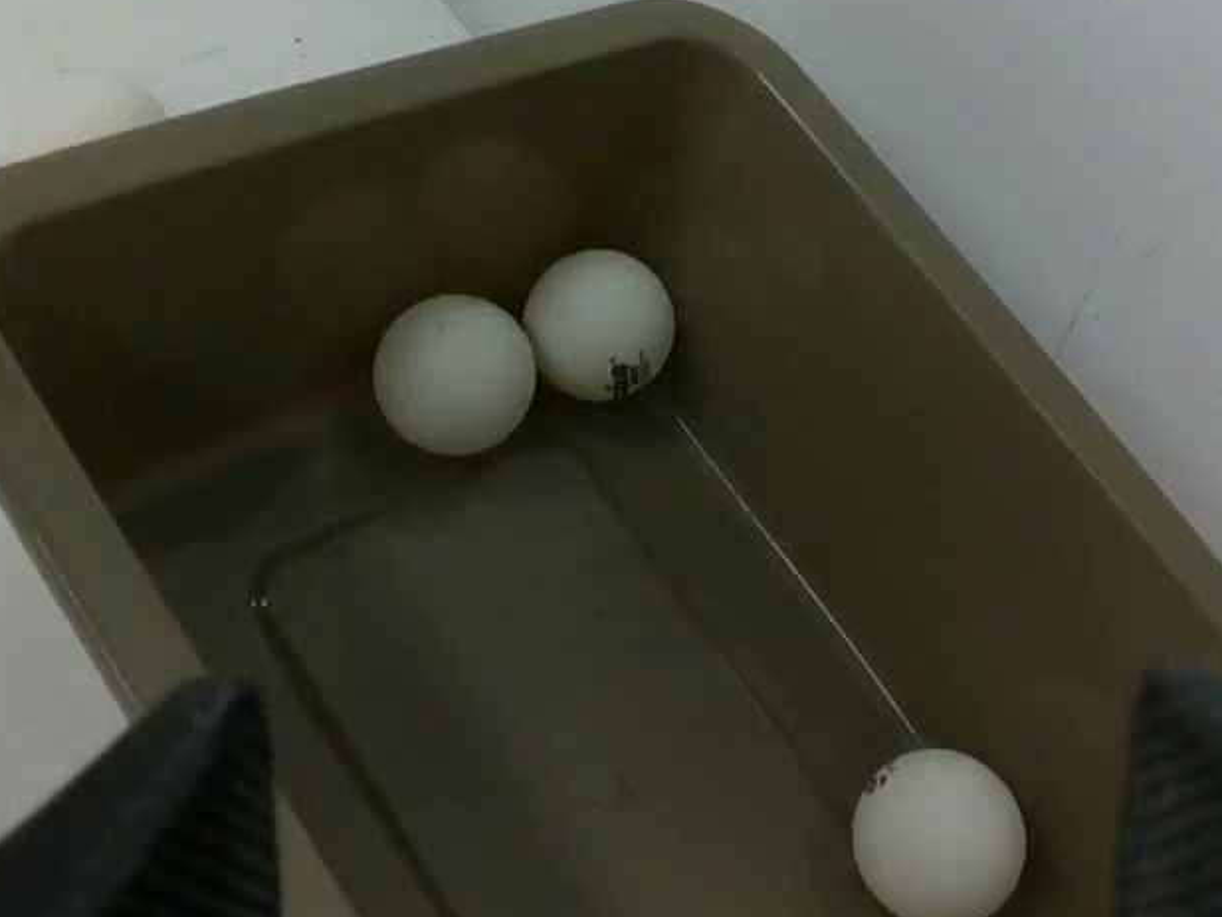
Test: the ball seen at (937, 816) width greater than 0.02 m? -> Yes.
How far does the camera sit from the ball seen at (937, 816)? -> Approximately 41.0 cm.
